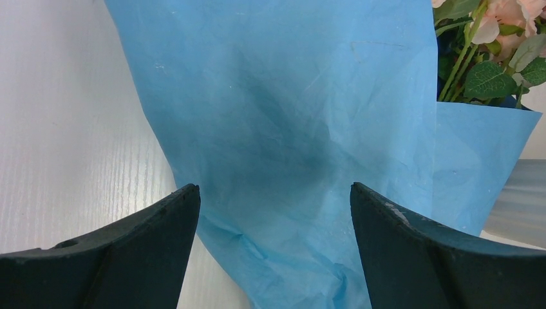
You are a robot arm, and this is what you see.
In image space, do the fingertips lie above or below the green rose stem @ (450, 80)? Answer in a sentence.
The fingertips appear below the green rose stem @ (450, 80) in the picture.
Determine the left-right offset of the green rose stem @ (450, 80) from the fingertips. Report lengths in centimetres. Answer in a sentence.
Compared with the fingertips, the green rose stem @ (450, 80) sits off to the side by 15.8 cm to the right.
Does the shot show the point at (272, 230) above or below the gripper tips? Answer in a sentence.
In the shot, the point at (272, 230) is below the gripper tips.
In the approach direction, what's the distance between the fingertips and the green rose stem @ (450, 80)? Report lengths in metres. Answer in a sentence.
The remaining forward travel before the fingers are even with the green rose stem @ (450, 80) is 0.128 m.
